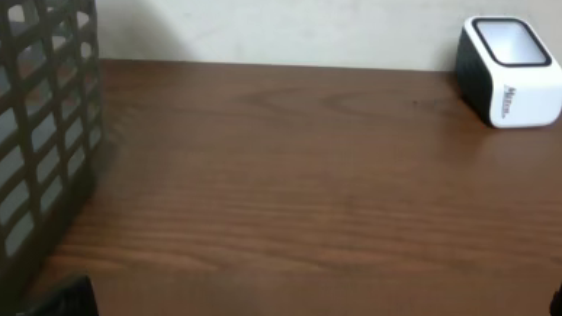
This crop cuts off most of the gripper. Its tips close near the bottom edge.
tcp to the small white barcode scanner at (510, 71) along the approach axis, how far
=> 38.8 cm.
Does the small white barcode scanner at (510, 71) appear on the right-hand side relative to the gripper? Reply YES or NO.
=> YES.
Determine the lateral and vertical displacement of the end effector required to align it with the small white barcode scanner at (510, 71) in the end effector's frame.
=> 19.2 cm right / 8.0 cm down.
